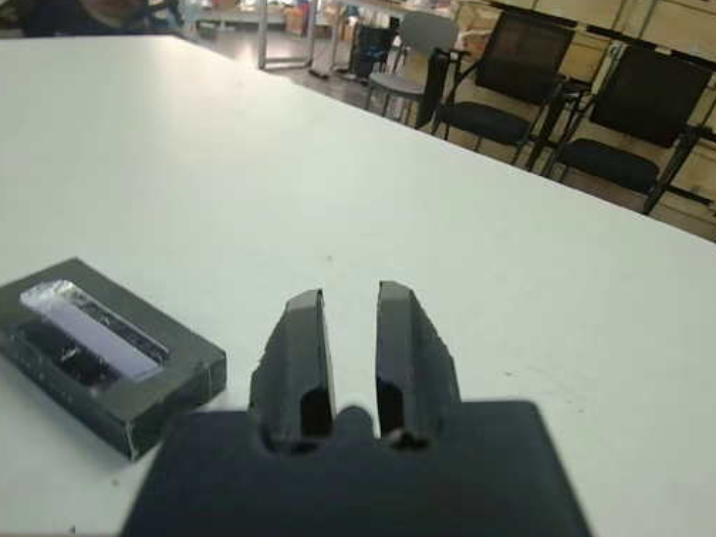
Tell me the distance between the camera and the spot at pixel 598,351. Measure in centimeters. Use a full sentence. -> The distance between the lens and the spot at pixel 598,351 is 29.1 cm.
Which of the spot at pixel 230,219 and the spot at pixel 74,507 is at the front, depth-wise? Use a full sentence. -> Of the spot at pixel 74,507 and the spot at pixel 230,219, the one nearer the lens is the spot at pixel 74,507.
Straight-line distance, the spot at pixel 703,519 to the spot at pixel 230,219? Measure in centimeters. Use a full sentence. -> The spot at pixel 703,519 and the spot at pixel 230,219 sit about 36.1 cm from each other.
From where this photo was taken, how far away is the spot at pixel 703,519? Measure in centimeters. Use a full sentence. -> Measured from the camera, the spot at pixel 703,519 is 19.3 cm away.
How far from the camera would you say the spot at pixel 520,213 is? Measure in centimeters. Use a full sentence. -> The distance between the lens and the spot at pixel 520,213 is 47.6 cm.
